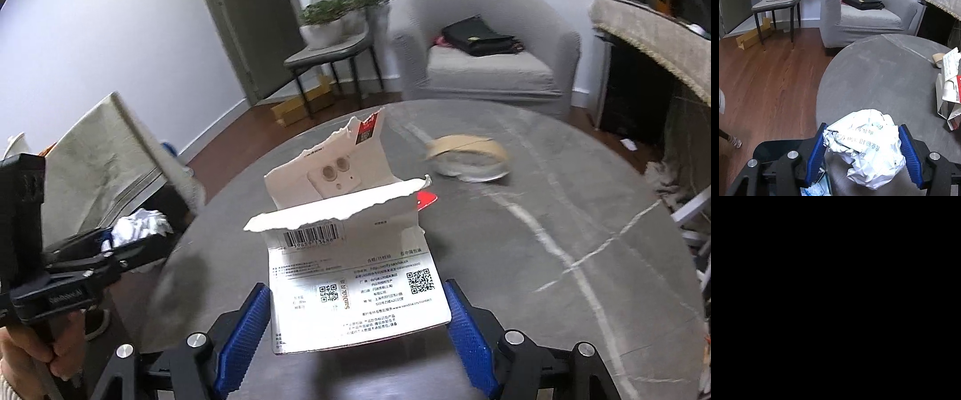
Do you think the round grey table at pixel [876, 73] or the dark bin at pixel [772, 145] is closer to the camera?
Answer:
round grey table
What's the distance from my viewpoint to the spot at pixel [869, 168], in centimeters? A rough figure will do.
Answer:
8
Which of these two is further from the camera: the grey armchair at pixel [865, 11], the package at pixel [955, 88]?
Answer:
grey armchair
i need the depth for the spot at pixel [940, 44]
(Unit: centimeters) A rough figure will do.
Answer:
35
